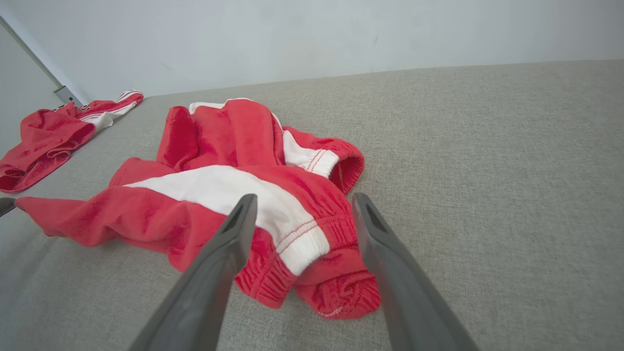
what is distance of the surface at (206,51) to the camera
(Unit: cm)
About 56.6 centimeters.
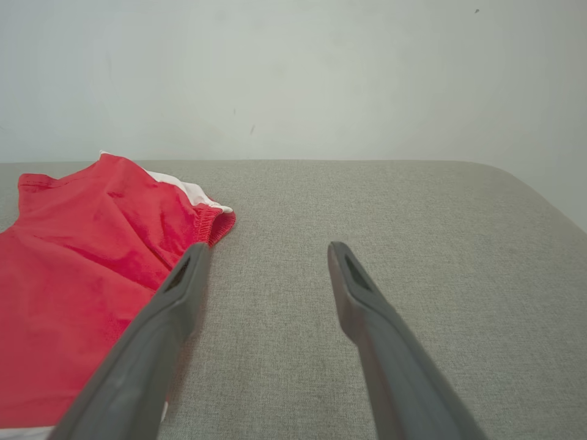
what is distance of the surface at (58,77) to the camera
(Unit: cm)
About 53.6 centimeters.
